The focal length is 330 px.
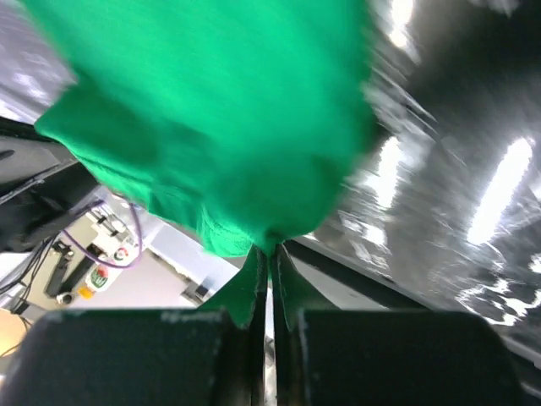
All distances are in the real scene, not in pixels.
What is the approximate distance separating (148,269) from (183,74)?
2.21 metres

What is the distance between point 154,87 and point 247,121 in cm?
6.6

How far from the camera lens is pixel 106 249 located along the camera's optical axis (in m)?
1.36

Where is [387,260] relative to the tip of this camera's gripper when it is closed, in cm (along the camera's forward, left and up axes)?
(2.9, -6.3, -1.0)

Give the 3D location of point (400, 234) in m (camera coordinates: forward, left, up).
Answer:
(0.152, -0.058, -0.013)

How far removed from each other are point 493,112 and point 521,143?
0.01 metres

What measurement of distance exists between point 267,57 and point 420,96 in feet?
0.17

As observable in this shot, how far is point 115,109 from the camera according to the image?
210mm

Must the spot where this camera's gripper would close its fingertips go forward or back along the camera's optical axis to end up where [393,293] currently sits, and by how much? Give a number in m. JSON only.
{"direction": "forward", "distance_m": 0.061}

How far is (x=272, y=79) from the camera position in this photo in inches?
4.75

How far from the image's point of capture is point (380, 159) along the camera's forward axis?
0.12 metres

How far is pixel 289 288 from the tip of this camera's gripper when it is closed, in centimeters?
5.7

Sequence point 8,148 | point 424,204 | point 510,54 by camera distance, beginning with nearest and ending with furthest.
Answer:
point 510,54 → point 424,204 → point 8,148

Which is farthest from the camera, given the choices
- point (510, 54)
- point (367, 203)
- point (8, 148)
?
point (8, 148)

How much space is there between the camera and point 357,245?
0.609ft

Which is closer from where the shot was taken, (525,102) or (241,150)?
(525,102)

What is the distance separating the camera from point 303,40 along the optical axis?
0.332 feet

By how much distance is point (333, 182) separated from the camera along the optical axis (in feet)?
0.48

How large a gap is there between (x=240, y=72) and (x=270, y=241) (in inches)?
2.64

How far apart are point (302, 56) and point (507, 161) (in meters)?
0.07

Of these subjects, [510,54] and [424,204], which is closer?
[510,54]

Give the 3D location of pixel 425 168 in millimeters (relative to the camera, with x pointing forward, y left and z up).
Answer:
(113, -52, 13)

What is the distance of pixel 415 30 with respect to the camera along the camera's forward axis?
0.08 meters

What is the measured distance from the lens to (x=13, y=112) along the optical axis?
597 mm

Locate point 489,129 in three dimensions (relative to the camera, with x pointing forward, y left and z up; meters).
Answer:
(0.089, -0.059, 0.021)

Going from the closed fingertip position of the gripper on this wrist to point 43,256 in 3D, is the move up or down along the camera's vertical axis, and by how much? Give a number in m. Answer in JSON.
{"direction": "down", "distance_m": 0.093}
